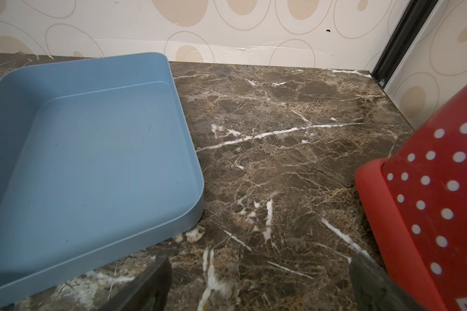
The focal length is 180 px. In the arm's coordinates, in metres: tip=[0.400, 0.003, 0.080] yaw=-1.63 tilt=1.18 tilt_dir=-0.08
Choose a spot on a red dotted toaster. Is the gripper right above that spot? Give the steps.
Red dotted toaster: pixel (451, 197)
Spot straight below the gripper: (255, 288)
Error right in the picture: about 0.119 m
Error up in the picture: about 0.037 m
Picture right, in the arm's axes = (cos(yaw), sin(yaw)) = (cos(-1.63), sin(-1.63)) = (-0.059, -0.998)
Picture up, in the arm's axes = (-sin(yaw), cos(yaw)) = (0.998, -0.059)
Move = error right * picture right + error up * picture up = 0.119 * (-0.059, -0.998) + 0.037 * (0.998, -0.059) = (0.030, -0.121) m
Target = tip + move = (0.400, 0.003) + (0.030, -0.121) = (0.430, -0.118) m
Distance to move = sqrt(0.030^2 + (-0.121)^2) = 0.125 m
Lined up (within 0.02 m)? 0.125 >= 0.02, so no
